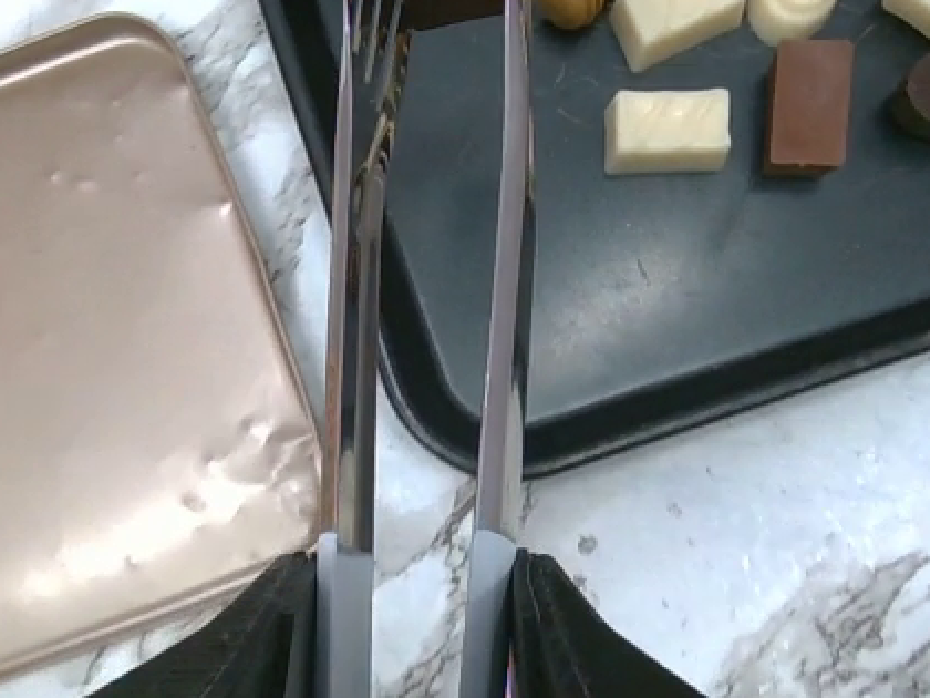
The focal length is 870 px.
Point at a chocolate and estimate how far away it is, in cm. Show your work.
Location: (811, 78)
Edge pixels: (805, 175), (813, 40)
Span in the image = √((813 − 805)² + (175 − 40)²) = 135 px
Actual span ≈ 3.8 cm
Depth = focal length × actual span ÷ span in the image = 870 × 3.8 ÷ 135 = 24.5 cm
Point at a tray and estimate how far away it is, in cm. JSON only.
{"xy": [694, 298], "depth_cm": 26.5}
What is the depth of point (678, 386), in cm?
26.0
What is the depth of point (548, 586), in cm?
12.3
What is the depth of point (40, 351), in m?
0.277
